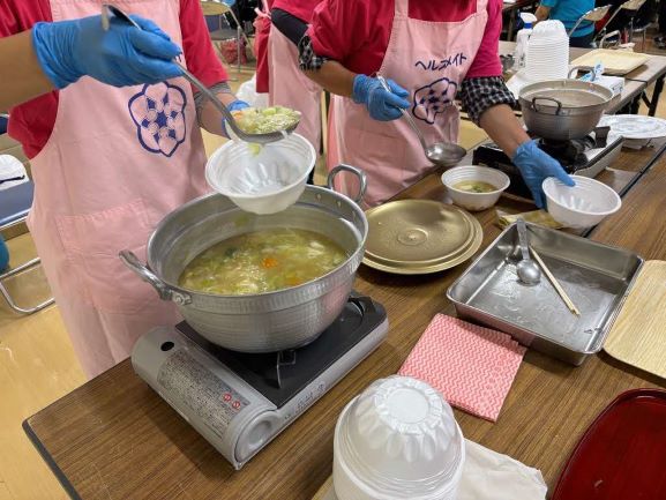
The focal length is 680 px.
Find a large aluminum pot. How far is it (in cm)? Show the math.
Position in the image: (259, 308)
Endpoints: (143, 278), (363, 255)
Span in pixels = sqrt((363 - 143)^2 + (278 - 255)^2) = 221 px
Actual span ≈ 30.7 cm
Distance = focal length * actual span / span in pixels = 680 * 30.7 / 221 = 94.5 cm
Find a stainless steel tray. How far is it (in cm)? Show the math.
Position in the image: (541, 300)
Endpoints: (447, 291), (627, 291)
Span in pixels = 627 - 447 = 180 px
Actual span ≈ 31.8 cm
Distance = focal length * actual span / span in pixels = 680 * 31.8 / 180 = 120.1 cm
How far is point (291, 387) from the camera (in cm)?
94.1
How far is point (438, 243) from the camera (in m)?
1.312
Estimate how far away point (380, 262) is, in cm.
126.0
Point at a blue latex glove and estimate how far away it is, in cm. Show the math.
Position in the image: (105, 52)
Endpoints: (34, 45), (178, 54)
Span in pixels = sqrt((178 - 34)^2 + (54 - 45)^2) = 144 px
Actual span ≈ 20.9 cm
Distance = focal length * actual span / span in pixels = 680 * 20.9 / 144 = 98.7 cm
